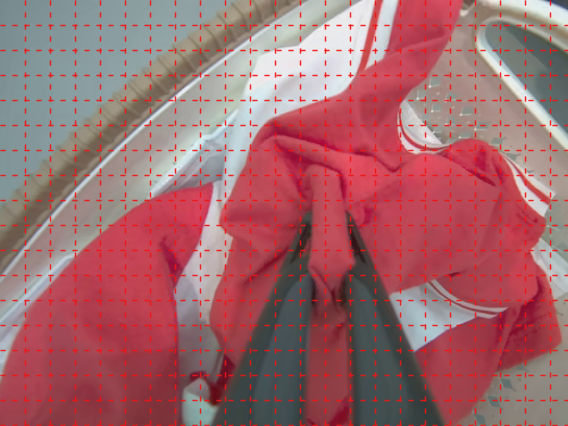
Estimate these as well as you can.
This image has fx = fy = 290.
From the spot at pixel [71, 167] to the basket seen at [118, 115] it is 1.0 inches.
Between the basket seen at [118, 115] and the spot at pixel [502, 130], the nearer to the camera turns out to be the basket seen at [118, 115].
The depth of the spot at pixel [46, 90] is 10.1 inches.
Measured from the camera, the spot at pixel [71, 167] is 4.4 inches away.
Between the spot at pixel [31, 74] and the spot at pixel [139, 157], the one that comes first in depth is the spot at pixel [139, 157].
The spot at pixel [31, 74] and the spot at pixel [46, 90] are 0.8 inches apart.
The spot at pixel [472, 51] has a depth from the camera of 4.8 inches.
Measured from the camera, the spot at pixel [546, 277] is 5.6 inches away.
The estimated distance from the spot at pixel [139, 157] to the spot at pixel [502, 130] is 7.2 inches.
